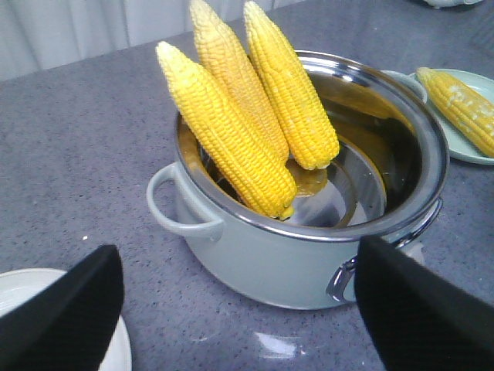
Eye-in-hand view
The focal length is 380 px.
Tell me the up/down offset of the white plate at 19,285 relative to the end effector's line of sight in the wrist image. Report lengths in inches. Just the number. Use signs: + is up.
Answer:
-6.1
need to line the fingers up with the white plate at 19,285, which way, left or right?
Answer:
left
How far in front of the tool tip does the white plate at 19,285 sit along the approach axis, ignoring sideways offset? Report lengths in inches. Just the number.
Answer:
7.4
